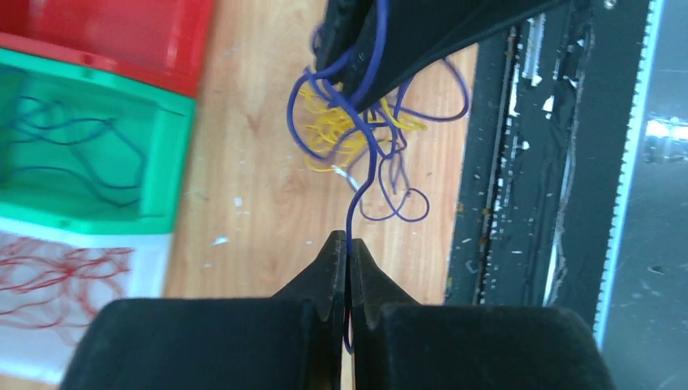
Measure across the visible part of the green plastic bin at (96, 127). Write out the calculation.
Actual size: about 12.0 cm
Edge pixels: (70, 231), (99, 70)
Size in pixels = sqrt((99 - 70)^2 + (231 - 70)^2) = 164 px
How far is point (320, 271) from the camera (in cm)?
10.0
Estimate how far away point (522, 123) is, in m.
0.337
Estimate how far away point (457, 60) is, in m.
0.331
